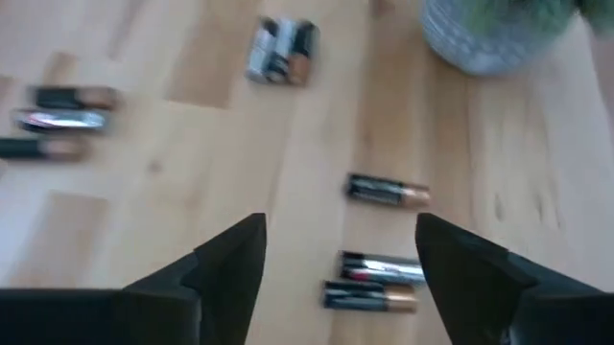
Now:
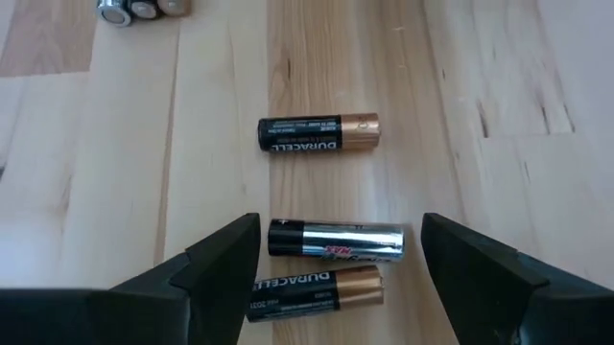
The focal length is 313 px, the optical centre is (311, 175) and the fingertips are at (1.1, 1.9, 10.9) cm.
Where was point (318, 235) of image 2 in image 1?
[374, 262]
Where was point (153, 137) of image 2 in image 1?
[267, 167]
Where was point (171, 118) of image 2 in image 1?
[282, 156]
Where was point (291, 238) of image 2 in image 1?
[358, 260]
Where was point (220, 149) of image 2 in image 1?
[313, 187]
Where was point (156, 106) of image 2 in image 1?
[273, 146]
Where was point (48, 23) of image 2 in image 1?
[204, 69]
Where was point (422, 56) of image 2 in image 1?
[463, 150]
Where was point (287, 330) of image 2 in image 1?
[342, 320]
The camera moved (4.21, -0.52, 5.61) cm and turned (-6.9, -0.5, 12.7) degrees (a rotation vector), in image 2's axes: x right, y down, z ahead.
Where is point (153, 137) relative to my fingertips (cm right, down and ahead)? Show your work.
In image 1: (267, 167)
Lens distortion: small
Without the rotation = (267, 167) rotated by (6.9, 0.5, -12.7) degrees = (265, 139)
Parallax in x = 265 - 153 = 112 px
Pixels from centre = 265 - 311 = -46 px
Depth = (focal length * move right - pixels from centre * move ahead) / parallax = (313 * 4.21 - (-46) * 5.61) / 112 = (1317.73 - (-258.06)) / 112 = 1575.79 / 112 = 14.1 cm
Right of the camera = (x - centre x) * depth / focal length = (153 - 311) * 14.1 / 313 = -7.1 cm
Down from the camera = (y - centre y) * depth / focal length = (137 - 175) * 14.1 / 313 = -1.7 cm
From the fingertips = (right, down, depth) - fingertips = (-7.1, -1.7, 14.1) - (1.1, 1.9, 10.9) = (-8.2, -3.6, 3.2) cm
Would closing now pinch that exact spot? no
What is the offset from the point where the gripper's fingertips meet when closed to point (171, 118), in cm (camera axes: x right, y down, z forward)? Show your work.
In image 1: (282, 156)
Lens distortion: small
Without the rotation = (282, 156) rotated by (6.9, 0.5, -12.7) degrees = (277, 125)
Parallax in x = 277 - 171 = 106 px
Pixels from centre = 277 - 311 = -34 px
Depth = (focal length * move right - pixels from centre * move ahead) / parallax = (313 * 4.21 - (-34) * 5.61) / 106 = (1317.73 - (-190.74)) / 106 = 1508.47 / 106 = 14.2 cm
Right of the camera = (x - centre x) * depth / focal length = (171 - 311) * 14.2 / 313 = -6.4 cm
Down from the camera = (y - centre y) * depth / focal length = (118 - 175) * 14.2 / 313 = -2.6 cm
From the fingertips = (right, down, depth) - fingertips = (-6.4, -2.6, 14.2) - (1.1, 1.9, 10.9) = (-7.5, -4.5, 3.3) cm
Would closing now pinch that exact spot? no
